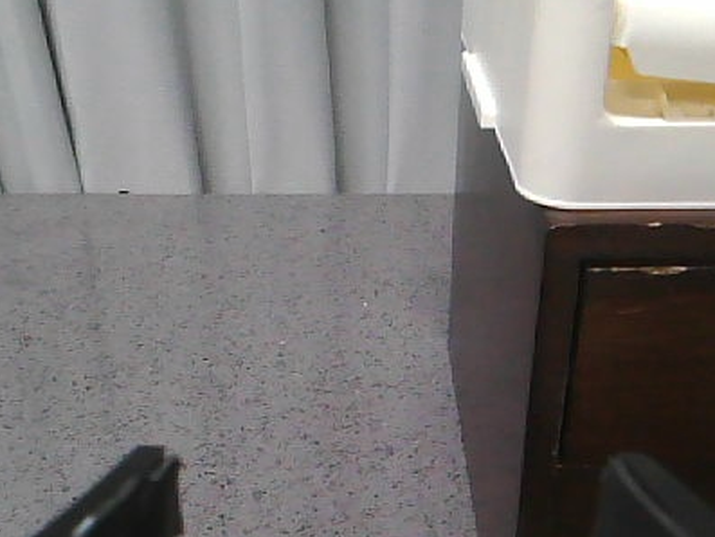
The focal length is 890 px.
1. farther from camera: the spot at pixel [429, 346] than the spot at pixel [541, 445]?
A) Yes
B) No
A
2. farther from camera: the spot at pixel [271, 422] than the spot at pixel [557, 310]?
A) Yes
B) No
A
3. farther from camera: the spot at pixel [625, 163] than the spot at pixel [117, 525]?
A) No
B) Yes
B
4. what is distance of the spot at pixel [148, 163] to the camera
A) 0.790 m
B) 1.345 m
C) 2.291 m
D) 3.900 m
A
5. Now find how far the spot at pixel [557, 310] is from the spot at pixel [117, 525].
A) 0.209 m
B) 0.097 m
C) 0.045 m
A
